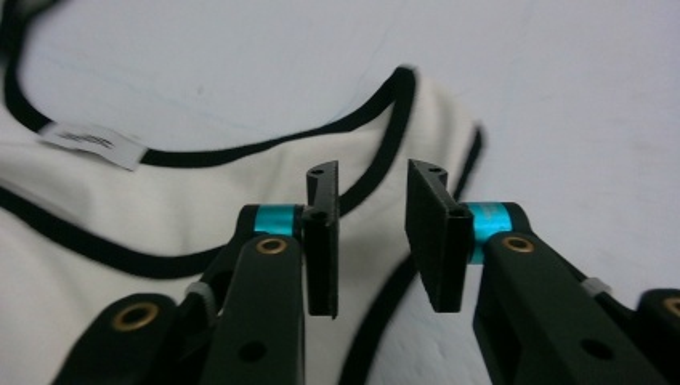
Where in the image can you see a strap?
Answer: (x=425, y=113)
